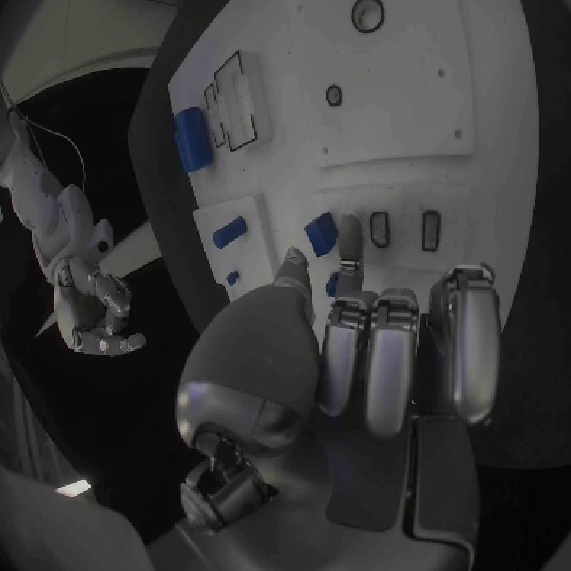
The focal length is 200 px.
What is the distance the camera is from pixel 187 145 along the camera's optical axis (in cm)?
19.4

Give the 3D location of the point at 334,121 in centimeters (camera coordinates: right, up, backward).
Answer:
(3.2, 9.1, -11.5)

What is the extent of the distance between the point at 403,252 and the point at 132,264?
1.675 m

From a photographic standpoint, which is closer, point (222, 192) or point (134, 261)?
point (222, 192)

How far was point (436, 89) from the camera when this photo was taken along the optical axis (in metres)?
0.067

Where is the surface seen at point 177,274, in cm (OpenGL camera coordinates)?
(-32.0, 2.2, -54.3)

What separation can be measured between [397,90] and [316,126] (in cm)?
6.2

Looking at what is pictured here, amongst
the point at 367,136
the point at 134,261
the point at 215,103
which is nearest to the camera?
the point at 367,136

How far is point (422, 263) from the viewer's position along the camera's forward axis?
12.2 cm

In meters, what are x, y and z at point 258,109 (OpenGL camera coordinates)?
(-0.026, 0.119, -0.142)

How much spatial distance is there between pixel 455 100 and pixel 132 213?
1648 mm

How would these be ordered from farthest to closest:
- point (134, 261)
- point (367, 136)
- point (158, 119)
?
point (134, 261) → point (158, 119) → point (367, 136)

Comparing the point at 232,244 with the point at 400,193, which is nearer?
the point at 400,193

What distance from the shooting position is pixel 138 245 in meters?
1.262

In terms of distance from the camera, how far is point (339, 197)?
0.460ft

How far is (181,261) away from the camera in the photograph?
46.6 cm

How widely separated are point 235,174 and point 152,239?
4.951 feet

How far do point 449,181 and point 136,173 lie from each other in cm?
67.8

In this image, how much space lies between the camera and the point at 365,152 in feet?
0.369

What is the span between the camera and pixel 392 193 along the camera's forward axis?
0.376 feet

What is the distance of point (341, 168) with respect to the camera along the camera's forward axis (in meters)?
0.137

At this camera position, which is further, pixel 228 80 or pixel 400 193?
pixel 228 80

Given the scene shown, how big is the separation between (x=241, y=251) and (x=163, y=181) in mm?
271
